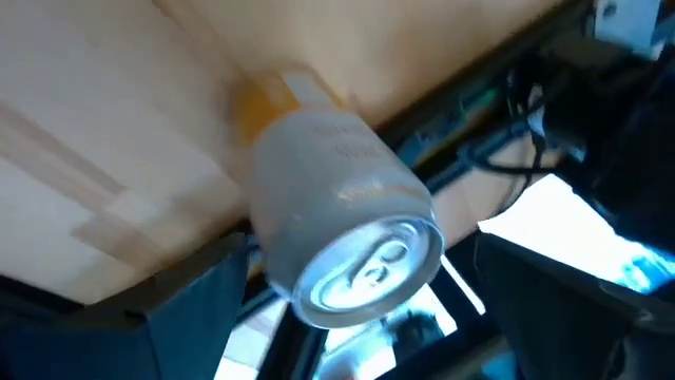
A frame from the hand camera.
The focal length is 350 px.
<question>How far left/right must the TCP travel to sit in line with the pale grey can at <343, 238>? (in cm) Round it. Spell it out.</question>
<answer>Left one centimetre</answer>
